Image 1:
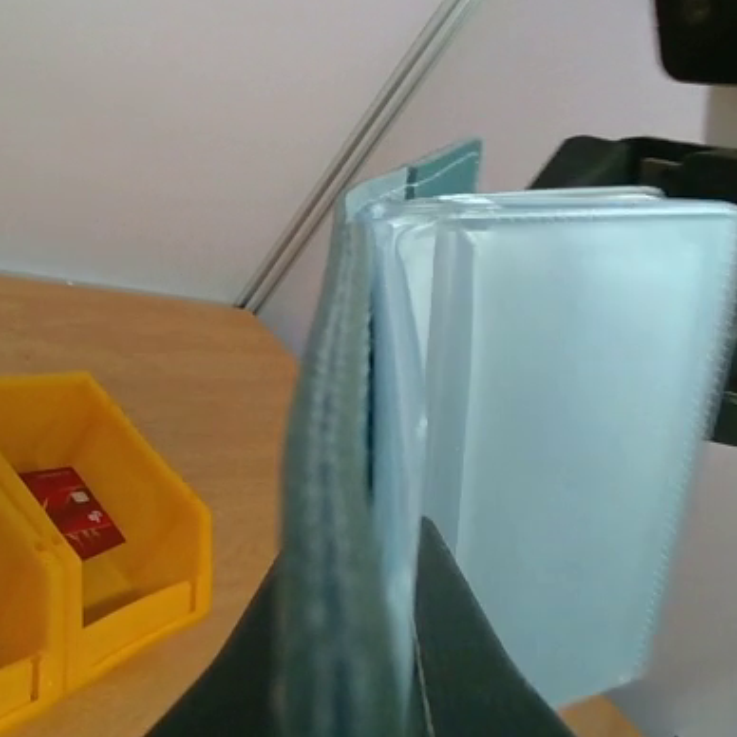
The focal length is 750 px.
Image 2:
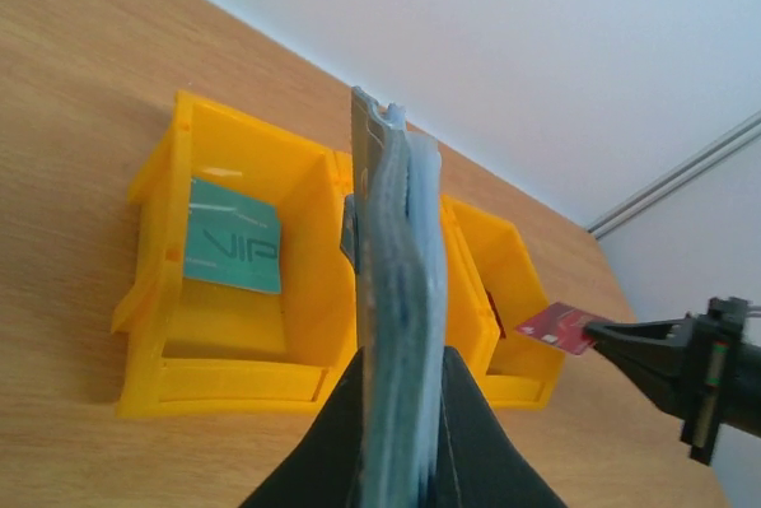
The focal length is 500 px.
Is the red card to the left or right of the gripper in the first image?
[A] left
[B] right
A
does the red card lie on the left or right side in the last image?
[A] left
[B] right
B
